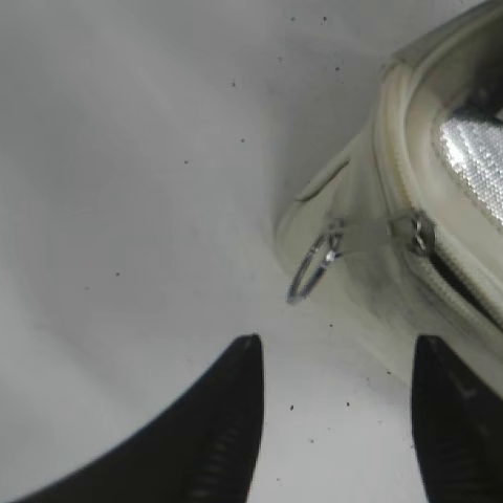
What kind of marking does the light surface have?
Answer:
It's scattered with small dark specks.
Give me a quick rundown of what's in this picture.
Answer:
A pale zippered pouch or bag, partly open, lies on a light speckled surface, with two dark gripper fingers at the bottom edge.
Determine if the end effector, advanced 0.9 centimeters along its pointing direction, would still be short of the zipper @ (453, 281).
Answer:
Yes
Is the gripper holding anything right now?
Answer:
No, the gripper fingers look open with nothing held between them.
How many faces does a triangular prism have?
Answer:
A triangular prism has five faces.
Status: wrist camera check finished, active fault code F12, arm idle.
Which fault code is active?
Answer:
The active fault code is F12.
